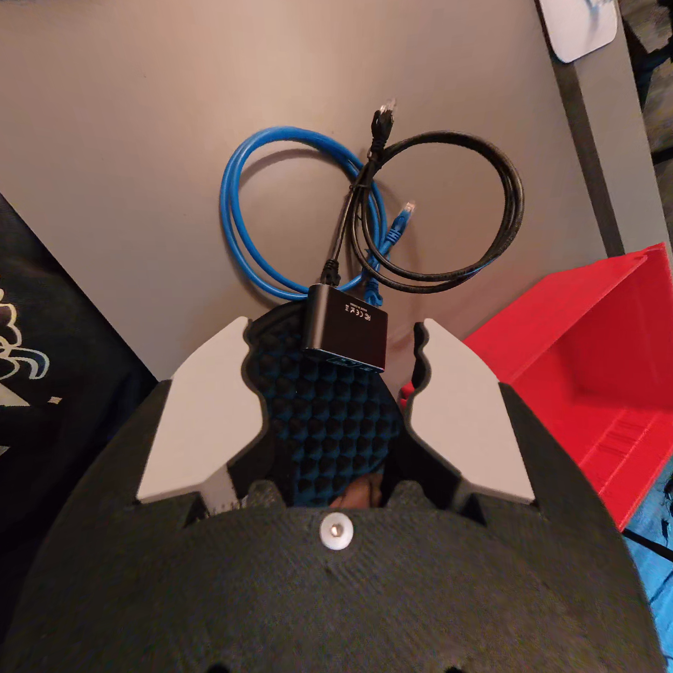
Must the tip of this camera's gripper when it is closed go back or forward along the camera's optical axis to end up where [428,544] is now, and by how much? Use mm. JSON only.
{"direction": "back", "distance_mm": 96}

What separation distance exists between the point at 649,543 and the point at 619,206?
1196 mm

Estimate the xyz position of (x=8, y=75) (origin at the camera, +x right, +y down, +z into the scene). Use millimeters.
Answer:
(-192, -153, 165)

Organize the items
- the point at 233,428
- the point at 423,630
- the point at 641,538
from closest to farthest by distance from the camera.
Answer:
the point at 423,630 < the point at 233,428 < the point at 641,538

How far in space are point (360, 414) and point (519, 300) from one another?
239mm

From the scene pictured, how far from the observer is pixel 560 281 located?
1.052 ft

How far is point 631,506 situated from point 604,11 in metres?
0.62

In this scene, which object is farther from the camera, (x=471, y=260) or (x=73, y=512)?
(x=471, y=260)

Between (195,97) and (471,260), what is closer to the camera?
(195,97)

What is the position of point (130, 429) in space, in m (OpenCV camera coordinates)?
(-0.053, 0.024, 0.072)

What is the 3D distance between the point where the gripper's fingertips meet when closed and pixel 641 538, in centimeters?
149.4

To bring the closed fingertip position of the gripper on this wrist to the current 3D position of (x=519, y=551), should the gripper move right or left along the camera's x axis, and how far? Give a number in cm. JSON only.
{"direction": "right", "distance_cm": 3.3}

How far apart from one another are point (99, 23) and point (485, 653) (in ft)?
1.08

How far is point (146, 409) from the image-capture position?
7.8 cm

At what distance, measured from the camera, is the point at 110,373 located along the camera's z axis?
197 millimetres

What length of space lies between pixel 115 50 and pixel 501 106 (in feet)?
1.21

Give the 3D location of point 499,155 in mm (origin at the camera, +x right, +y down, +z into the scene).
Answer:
(120, -134, 209)

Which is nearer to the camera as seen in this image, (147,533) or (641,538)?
(147,533)

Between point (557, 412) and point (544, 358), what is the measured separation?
82mm

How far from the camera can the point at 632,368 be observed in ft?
1.12

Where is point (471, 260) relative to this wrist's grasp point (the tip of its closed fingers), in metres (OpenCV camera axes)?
(0.151, -0.076, 0.172)

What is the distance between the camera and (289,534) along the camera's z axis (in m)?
0.05

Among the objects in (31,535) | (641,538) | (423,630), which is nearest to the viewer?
(423,630)

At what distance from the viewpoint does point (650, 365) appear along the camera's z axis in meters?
0.33

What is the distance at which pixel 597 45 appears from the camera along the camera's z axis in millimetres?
384

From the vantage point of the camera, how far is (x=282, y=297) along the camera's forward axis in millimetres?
221

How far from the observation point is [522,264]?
13.75 inches
